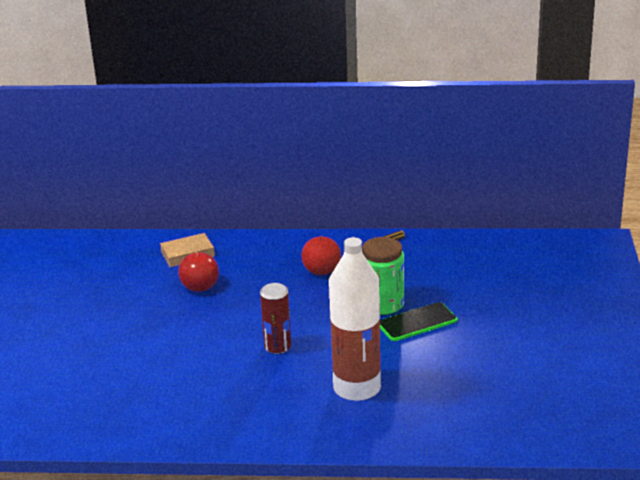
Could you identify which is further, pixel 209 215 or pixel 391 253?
pixel 209 215

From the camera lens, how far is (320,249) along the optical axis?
101.29 inches

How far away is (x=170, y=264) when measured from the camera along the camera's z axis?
2.665m

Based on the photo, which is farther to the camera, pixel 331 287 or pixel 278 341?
pixel 278 341

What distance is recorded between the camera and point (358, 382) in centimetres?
223.0

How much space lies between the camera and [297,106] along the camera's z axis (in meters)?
2.805

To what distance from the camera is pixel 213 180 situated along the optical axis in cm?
291.9

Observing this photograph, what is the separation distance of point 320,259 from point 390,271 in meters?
0.202

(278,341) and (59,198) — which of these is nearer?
(278,341)

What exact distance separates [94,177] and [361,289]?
3.394ft

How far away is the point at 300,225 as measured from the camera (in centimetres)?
296.8

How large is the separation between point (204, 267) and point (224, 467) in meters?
0.538

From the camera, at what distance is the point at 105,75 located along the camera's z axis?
11.420 feet

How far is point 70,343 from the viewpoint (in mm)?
2439

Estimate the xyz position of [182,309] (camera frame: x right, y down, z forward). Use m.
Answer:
(-0.282, 0.142, 2.527)

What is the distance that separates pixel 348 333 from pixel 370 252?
0.290m

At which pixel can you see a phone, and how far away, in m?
(417, 321), 2.443 m

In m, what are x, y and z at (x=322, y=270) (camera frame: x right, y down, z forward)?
(0.005, 0.064, 2.583)

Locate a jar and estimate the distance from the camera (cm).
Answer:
(387,270), 242.1 cm
